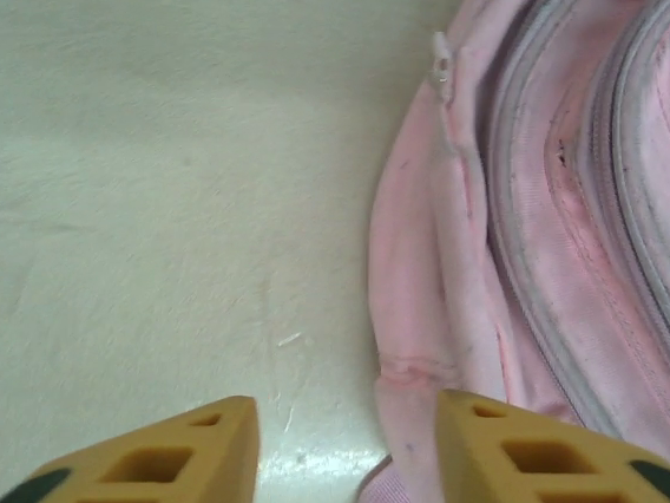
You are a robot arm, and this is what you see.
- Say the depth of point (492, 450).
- That's 6.7 cm.
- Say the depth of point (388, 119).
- Close to 17.5 cm.
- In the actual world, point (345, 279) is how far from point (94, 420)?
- Estimated: 10.6 cm.
